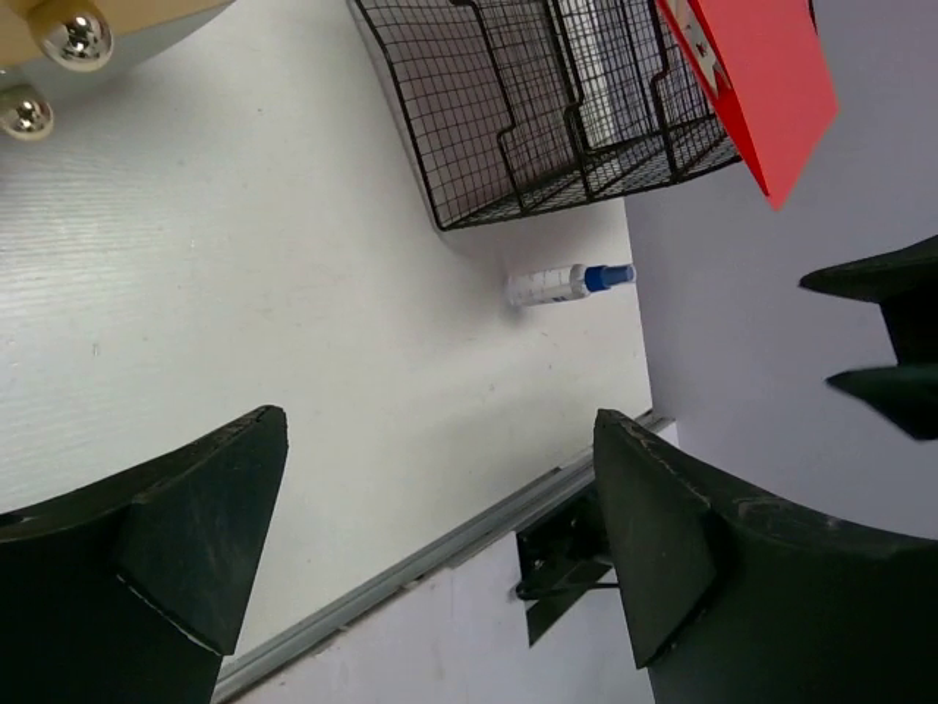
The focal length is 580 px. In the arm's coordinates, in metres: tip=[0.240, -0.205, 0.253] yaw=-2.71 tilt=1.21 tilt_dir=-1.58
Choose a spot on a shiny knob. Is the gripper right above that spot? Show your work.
Shiny knob: at (27, 118)
Spot straight below the gripper: (113, 423)
Error right in the image ≈ -0.061 m
Error up in the image ≈ 0.125 m
Image right, in the arm's axes = (cos(yaw), sin(yaw)) = (cos(-2.71), sin(-2.71)) = (-0.908, -0.418)
Image up, in the arm's axes = (-sin(yaw), cos(yaw)) = (0.418, -0.908)
Move = error right × image right + error up × image up = -0.061 × (-0.908, -0.418) + 0.125 × (0.418, -0.908) = (0.108, -0.088) m
Target = tip + move = (0.240, -0.205) + (0.108, -0.088) = (0.348, -0.293) m
Distance to move = √(0.108² + (-0.088)²) = 0.139 m
Lined up (within 0.02 m)? 0.139 ≥ 0.02, so no
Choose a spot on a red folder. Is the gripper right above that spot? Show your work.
Red folder: at (773, 99)
Spot straight below the gripper: (113, 423)
Error right in the image ≈ 0.272 m
Error up in the image ≈ 0.203 m
Image right, in the arm's axes = (cos(yaw), sin(yaw)) = (cos(-2.71), sin(-2.71)) = (-0.908, -0.418)
Image up, in the arm's axes = (-sin(yaw), cos(yaw)) = (0.418, -0.908)
Move = error right × image right + error up × image up = 0.272 × (-0.908, -0.418) + 0.203 × (0.418, -0.908) = (-0.162, -0.298) m
Target = tip + move = (0.240, -0.205) + (-0.162, -0.298) = (0.078, -0.503) m
Distance to move = √((-0.162)² + (-0.298)²) = 0.339 m
Lined up (within 0.02 m)? 0.339 ≥ 0.02, so no
